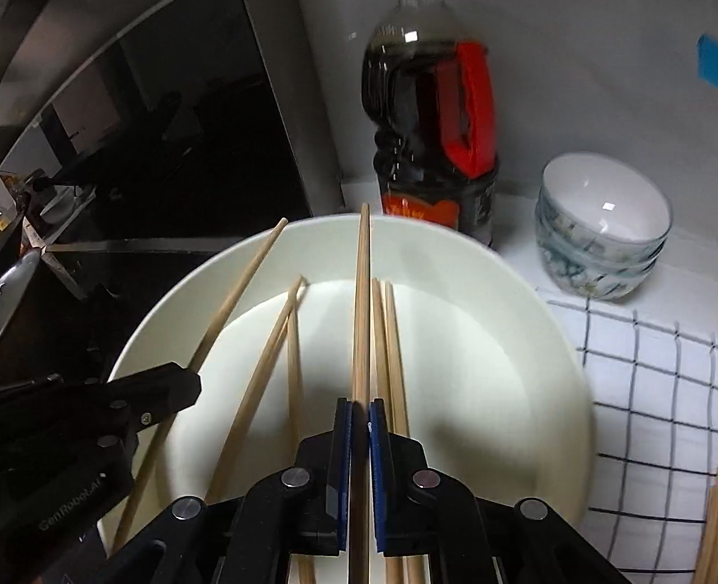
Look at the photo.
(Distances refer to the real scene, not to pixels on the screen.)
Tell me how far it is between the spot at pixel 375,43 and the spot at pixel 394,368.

About 22.1 centimeters apart.

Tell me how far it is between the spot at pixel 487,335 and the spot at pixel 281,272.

About 16.4 centimeters apart.

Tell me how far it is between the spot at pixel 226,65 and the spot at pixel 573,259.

About 31.0 centimeters apart.

